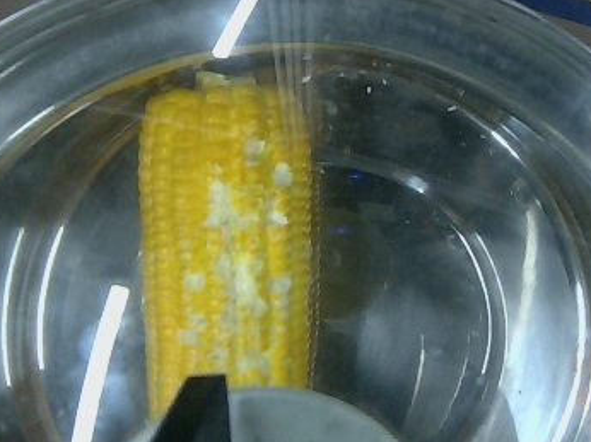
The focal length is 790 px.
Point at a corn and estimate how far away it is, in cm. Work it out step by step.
Pixel: (224, 151)
Edges: (142, 244), (311, 244)
Apparent size = 311 - 142 = 169 px
Real size ≈ 4.6 cm
Depth = focal length × real size / apparent size = 790 × 4.6 / 169 = 21.5 cm
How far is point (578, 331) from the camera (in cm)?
26.7
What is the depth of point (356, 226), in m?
0.281
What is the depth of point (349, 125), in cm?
26.3
